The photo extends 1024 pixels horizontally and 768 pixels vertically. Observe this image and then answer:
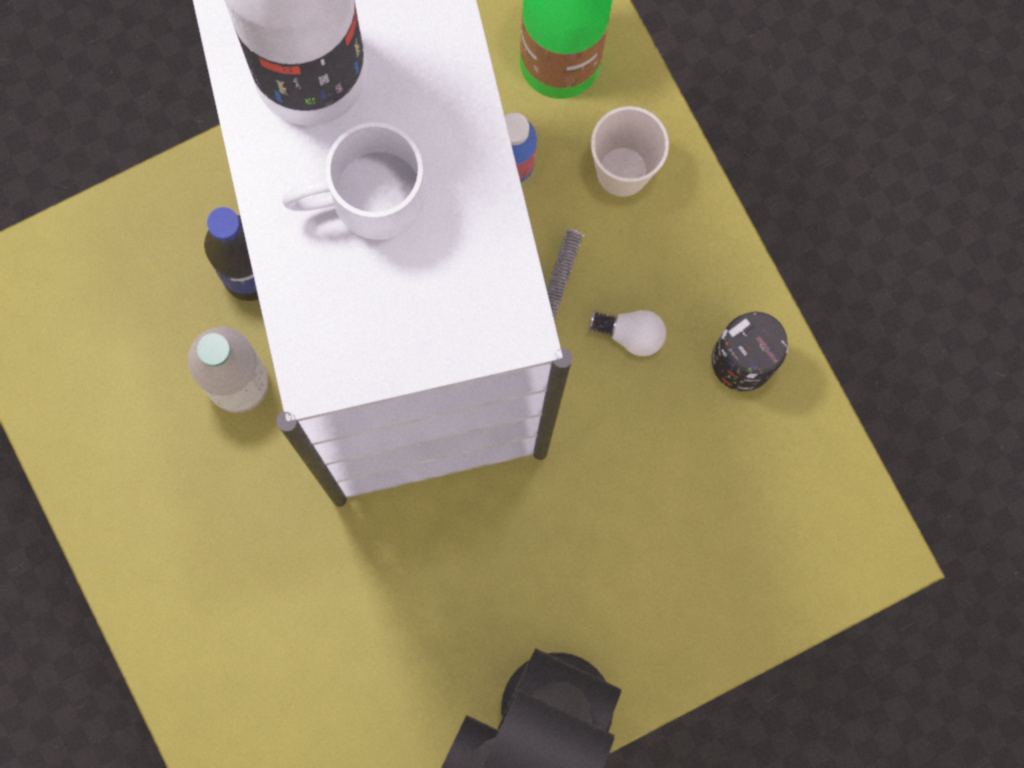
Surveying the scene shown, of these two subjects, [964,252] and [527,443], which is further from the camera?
[964,252]

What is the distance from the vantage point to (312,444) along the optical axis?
5.605ft

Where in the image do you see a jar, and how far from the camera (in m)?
[749,351], 2.058 m

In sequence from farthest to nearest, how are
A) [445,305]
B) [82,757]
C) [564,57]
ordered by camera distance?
[82,757] → [564,57] → [445,305]

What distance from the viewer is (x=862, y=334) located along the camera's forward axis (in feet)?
9.422

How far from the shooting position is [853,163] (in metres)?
2.910

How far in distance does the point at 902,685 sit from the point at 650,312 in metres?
0.898

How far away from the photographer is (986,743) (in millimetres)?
2787

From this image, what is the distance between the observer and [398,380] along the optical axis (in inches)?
61.64

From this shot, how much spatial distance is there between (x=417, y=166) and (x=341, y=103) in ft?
0.268

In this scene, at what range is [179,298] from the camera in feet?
7.138

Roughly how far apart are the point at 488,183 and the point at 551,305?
1.883 feet

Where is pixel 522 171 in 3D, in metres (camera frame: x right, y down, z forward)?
(0.011, -0.222, 2.157)

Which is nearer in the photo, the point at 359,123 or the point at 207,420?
the point at 359,123

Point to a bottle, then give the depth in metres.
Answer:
[230, 253], 2.007 metres

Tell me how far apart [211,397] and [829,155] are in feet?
3.827

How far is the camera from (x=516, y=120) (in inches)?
81.60

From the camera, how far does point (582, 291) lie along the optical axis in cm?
218.3

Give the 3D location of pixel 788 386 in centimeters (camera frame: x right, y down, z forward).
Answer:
(29.1, 0.3, 217.1)
